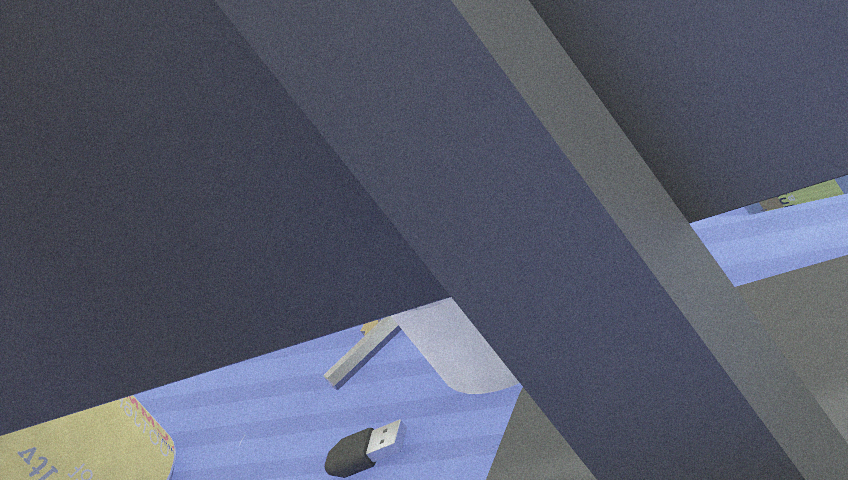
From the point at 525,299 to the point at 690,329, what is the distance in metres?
0.042

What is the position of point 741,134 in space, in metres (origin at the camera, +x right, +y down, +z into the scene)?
(0.076, -0.025, 0.553)

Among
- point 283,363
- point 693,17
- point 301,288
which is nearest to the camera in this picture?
point 693,17

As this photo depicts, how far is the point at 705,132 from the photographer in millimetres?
556

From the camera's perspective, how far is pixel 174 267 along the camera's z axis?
0.649 m

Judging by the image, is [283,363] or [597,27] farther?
[283,363]

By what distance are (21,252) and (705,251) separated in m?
0.207

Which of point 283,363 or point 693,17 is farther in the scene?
point 283,363

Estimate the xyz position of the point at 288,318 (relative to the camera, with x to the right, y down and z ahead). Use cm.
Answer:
(-3.8, 2.2, 64.9)

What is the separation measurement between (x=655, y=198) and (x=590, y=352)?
0.145 feet

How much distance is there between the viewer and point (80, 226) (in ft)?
2.133

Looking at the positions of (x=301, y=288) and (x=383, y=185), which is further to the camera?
(x=301, y=288)

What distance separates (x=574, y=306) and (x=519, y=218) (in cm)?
3.0

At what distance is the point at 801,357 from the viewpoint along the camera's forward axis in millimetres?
661

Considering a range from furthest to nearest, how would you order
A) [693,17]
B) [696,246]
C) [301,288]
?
1. [301,288]
2. [696,246]
3. [693,17]

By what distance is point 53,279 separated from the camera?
66.9 centimetres

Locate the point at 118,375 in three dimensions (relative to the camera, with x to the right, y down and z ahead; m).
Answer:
(-0.092, 0.041, 0.690)

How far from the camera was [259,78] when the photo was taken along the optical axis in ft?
1.935

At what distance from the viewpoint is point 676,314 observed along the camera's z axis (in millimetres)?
562

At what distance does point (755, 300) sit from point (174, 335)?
175 millimetres

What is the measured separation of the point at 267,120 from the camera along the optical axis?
59.9 cm

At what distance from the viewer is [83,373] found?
2.280 ft

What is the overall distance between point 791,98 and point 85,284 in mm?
228
